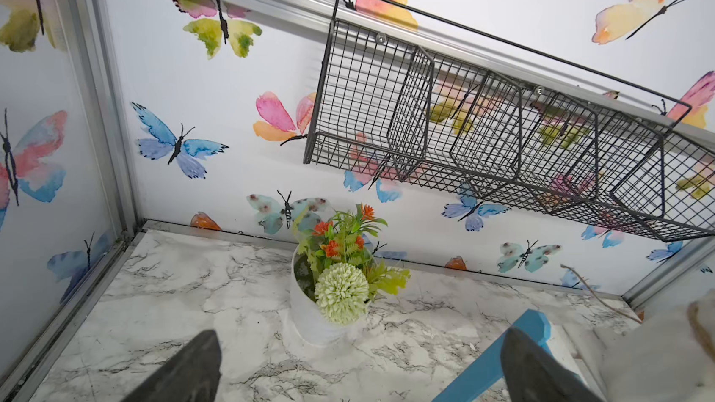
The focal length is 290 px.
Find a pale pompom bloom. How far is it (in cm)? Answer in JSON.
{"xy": [341, 287], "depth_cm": 32.9}
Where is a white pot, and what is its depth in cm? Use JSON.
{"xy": [319, 331], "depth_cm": 39.6}
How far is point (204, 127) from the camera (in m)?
0.450
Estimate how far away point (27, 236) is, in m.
0.351
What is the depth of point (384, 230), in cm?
59.5
